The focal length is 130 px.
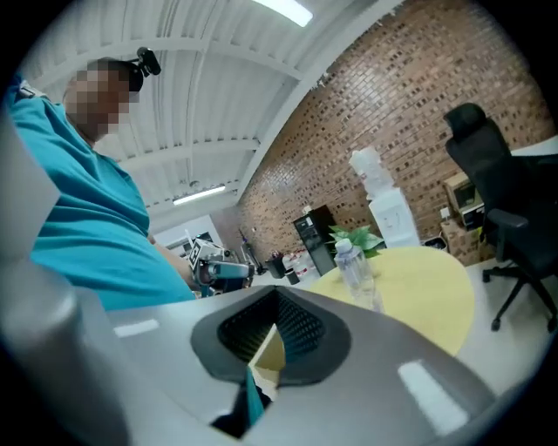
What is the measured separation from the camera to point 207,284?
0.261 m

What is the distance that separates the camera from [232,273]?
24.8cm
